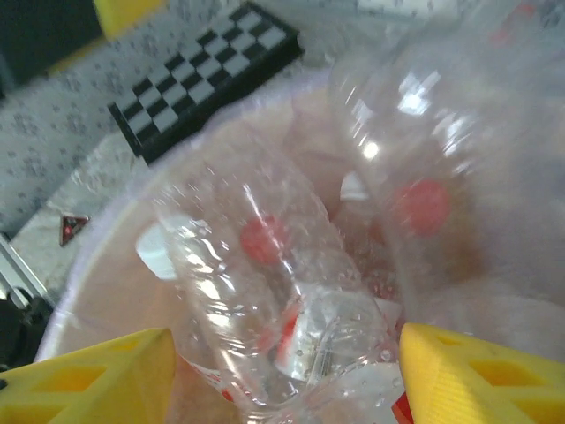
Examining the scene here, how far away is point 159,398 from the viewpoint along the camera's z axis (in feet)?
0.28

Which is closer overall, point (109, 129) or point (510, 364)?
point (510, 364)

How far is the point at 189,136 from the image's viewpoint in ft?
2.00

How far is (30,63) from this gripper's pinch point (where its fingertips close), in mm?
114

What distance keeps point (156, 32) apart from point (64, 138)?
300 mm

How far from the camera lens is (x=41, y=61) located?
4.17 inches

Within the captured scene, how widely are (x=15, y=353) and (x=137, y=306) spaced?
0.39m

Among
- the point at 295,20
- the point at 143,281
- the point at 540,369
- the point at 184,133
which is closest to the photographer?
the point at 540,369

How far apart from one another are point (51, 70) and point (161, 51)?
30.12 inches

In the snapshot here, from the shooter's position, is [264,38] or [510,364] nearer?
[510,364]

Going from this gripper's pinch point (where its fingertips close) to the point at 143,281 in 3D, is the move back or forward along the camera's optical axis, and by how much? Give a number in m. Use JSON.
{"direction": "forward", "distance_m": 0.100}

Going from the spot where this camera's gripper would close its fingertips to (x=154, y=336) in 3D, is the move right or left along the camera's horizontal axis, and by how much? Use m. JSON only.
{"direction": "left", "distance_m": 0.032}

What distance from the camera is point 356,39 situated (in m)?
0.61

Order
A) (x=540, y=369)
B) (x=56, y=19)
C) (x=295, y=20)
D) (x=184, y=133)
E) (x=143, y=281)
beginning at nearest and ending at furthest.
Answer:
(x=540, y=369) < (x=56, y=19) < (x=143, y=281) < (x=184, y=133) < (x=295, y=20)

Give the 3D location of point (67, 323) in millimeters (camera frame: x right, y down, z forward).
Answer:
(-100, 52, 159)

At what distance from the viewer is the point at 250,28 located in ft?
2.12

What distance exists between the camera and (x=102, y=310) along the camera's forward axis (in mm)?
173

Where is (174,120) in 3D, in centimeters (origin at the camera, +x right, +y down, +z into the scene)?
(-18.9, -15.9, 59.6)

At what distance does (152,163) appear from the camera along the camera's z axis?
61.1 cm

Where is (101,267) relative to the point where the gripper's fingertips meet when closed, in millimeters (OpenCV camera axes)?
(-92, -8, 78)

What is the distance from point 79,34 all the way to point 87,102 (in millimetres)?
700

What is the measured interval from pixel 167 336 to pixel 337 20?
69.3cm

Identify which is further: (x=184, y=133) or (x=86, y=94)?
(x=86, y=94)

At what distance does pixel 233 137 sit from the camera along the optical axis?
7.17 inches

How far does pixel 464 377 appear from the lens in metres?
0.06

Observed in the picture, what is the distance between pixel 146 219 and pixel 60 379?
0.385ft

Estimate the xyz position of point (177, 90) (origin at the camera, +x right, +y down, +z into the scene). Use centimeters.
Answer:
(-19.4, -22.3, 62.8)
